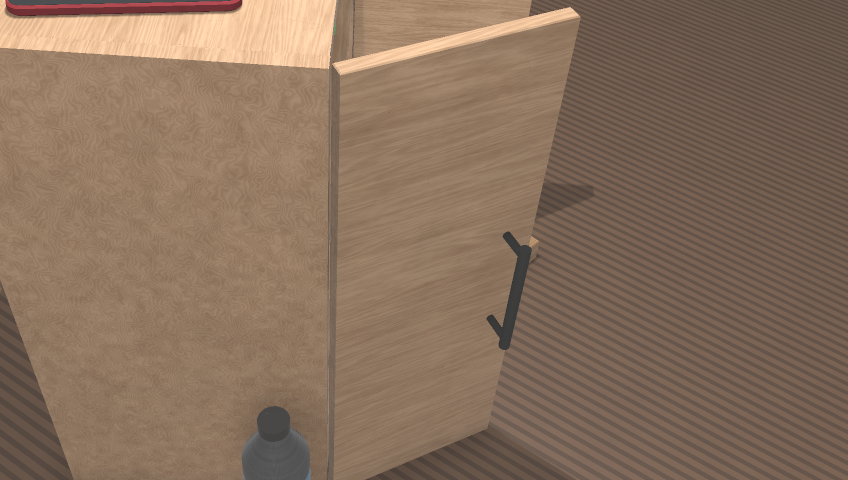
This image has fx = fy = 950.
distance camera to the surface at column 740, row 146 (centimeters):
151.4
distance camera to the surface at column 410, row 476 (centimeters):
106.0
distance camera to the surface at column 125, row 414 (centimeters):
93.5
distance camera to the surface at column 261, row 223 (centimeters):
74.2
distance camera to the surface at column 186, row 387 (centimeters):
90.1
distance camera to the surface at column 501, row 388 (centimeters):
115.3
straight-line distance the surface at column 501, row 388 to the surface at column 30, row 408 (centimeters):
54.7
the surface at column 30, row 408 camera range (centimeters):
108.3
